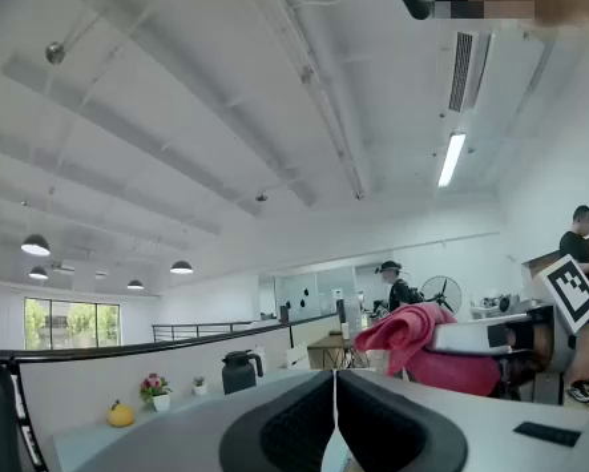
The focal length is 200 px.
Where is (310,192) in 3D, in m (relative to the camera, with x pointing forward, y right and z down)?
(4.534, 0.342, -0.990)

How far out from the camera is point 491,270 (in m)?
2.68

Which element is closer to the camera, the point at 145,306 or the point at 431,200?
the point at 431,200

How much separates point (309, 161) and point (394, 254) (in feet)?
7.94

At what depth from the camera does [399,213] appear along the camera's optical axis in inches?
152.35

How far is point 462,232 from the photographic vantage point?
3157 mm

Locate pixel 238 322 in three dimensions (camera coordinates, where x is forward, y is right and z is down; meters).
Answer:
(4.910, -1.509, 2.188)

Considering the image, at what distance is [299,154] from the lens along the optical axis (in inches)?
134.80

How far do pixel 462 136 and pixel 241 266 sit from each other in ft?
17.29

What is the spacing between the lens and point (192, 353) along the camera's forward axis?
86.3cm

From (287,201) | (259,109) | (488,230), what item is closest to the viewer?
(259,109)

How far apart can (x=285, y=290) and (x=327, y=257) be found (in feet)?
8.53

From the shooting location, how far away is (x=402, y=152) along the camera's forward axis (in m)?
3.04

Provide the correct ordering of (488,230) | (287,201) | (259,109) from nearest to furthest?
(259,109) → (488,230) → (287,201)

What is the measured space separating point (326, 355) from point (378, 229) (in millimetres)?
2935

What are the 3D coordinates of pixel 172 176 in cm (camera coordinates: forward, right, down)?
(366.9, -232.8, -117.9)

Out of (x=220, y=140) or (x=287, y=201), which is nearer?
(x=220, y=140)

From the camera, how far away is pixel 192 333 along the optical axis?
519.1 centimetres

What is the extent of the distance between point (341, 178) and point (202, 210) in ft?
10.99

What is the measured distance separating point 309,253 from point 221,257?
8.859 feet

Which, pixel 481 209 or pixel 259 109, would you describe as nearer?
pixel 259 109

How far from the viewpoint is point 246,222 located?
18.639 ft

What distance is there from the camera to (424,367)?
134 mm
